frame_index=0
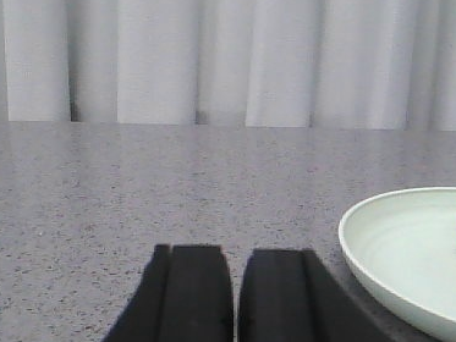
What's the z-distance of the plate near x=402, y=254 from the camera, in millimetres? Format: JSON {"value_mm": 380}
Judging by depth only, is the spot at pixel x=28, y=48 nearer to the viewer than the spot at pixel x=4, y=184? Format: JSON {"value": false}
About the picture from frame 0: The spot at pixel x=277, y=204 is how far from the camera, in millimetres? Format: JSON {"value_mm": 478}
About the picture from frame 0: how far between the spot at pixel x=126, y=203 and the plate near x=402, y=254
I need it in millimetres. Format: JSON {"value_mm": 215}
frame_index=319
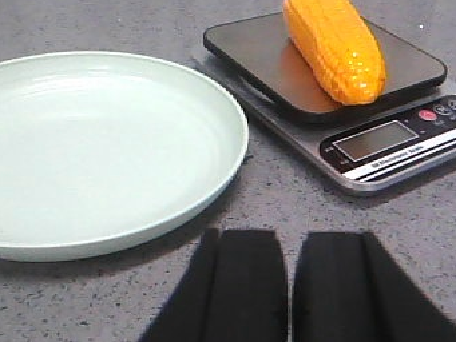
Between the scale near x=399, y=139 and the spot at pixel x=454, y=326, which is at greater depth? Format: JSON {"value": "scale near x=399, y=139"}
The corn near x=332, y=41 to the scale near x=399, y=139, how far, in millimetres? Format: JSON {"value_mm": 76}
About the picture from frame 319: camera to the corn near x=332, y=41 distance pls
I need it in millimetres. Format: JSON {"value_mm": 407}
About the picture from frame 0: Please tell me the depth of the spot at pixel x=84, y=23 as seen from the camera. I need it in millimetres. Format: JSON {"value_mm": 705}
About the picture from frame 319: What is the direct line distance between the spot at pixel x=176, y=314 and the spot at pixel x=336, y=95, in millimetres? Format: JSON {"value_mm": 332}
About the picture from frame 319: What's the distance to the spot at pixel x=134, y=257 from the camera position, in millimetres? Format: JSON {"value_mm": 341}
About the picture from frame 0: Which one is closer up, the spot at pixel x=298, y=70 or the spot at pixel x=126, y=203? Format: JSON {"value": "spot at pixel x=126, y=203"}
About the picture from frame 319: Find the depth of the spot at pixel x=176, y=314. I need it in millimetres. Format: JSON {"value_mm": 90}
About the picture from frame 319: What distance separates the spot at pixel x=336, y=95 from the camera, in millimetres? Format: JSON {"value_mm": 407}
